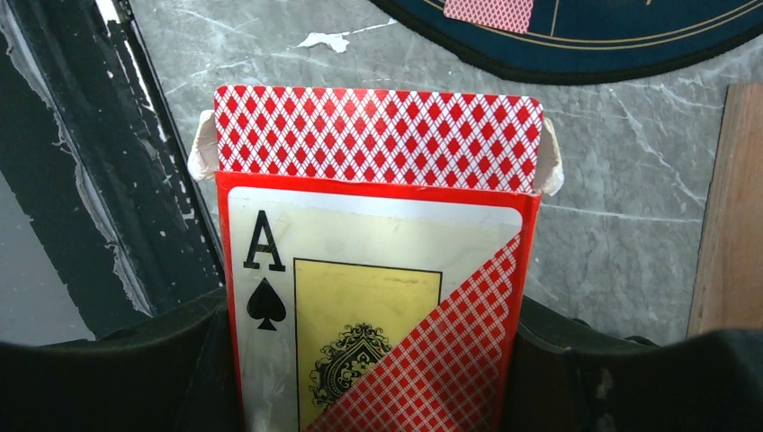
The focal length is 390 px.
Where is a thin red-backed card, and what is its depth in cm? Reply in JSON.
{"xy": [356, 166], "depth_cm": 7.5}
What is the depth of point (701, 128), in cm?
32.0
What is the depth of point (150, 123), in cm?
28.0
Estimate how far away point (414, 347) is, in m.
0.083
